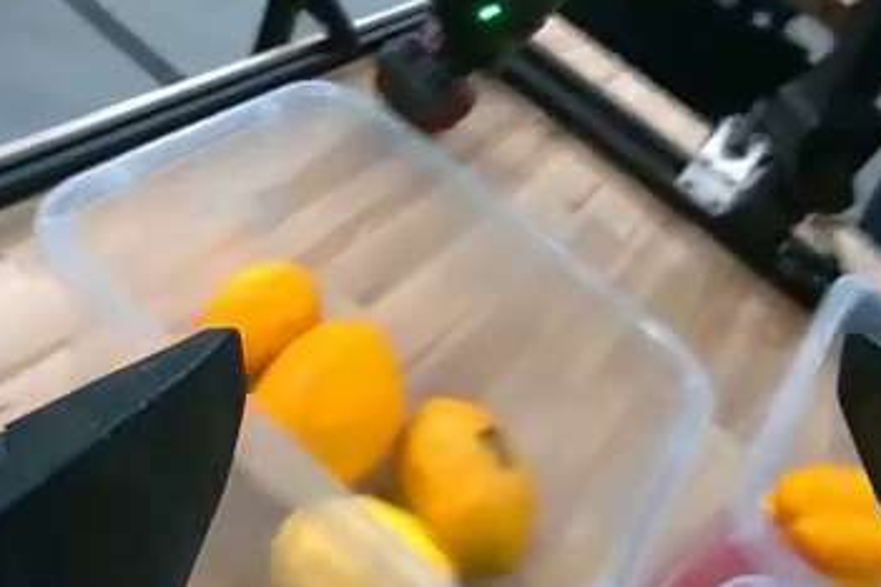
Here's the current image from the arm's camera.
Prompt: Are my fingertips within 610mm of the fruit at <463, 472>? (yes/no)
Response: yes

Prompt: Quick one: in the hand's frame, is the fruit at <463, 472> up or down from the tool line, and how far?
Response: 188mm down

